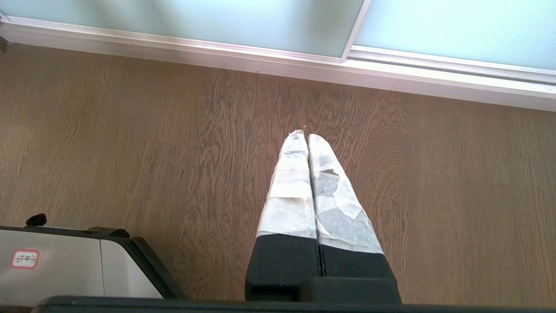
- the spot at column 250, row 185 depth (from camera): 69 centimeters
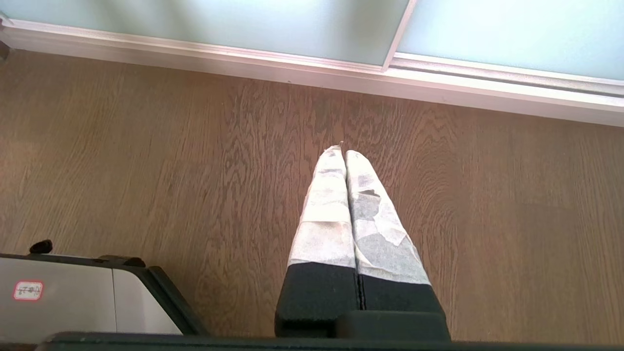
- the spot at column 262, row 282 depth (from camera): 65 centimeters
